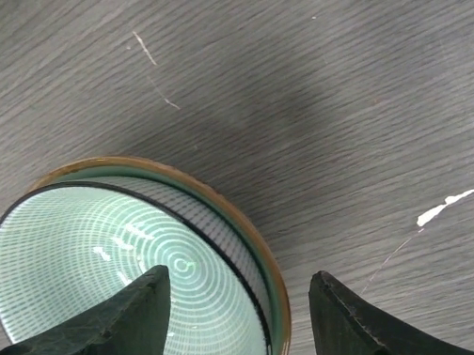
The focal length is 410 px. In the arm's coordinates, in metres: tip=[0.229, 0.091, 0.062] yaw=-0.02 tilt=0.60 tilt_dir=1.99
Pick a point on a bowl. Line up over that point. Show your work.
Bowl: at (118, 216)
Where the gripper would land: (270, 232)
Offset right in the image ≈ -0.051 m
Offset up in the image ≈ 0.018 m
Image right, in the arm's axes = (cos(yaw), sin(yaw)) = (cos(-0.02), sin(-0.02)) = (1.000, -0.020)
Image up, in the arm's axes = (-sin(yaw), cos(yaw)) = (0.020, 1.000)
Move = offset right × image right + offset up × image up = -0.051 × (1.000, -0.020) + 0.018 × (0.020, 1.000) = (-0.051, 0.019) m
Goal = tip + move = (0.229, 0.091) + (-0.051, 0.019) = (0.178, 0.110) m
Length of the move = √((-0.051)² + 0.019²) = 0.054 m
Lined up before moving (within 0.02 m)? 0.054 ≥ 0.02, so no
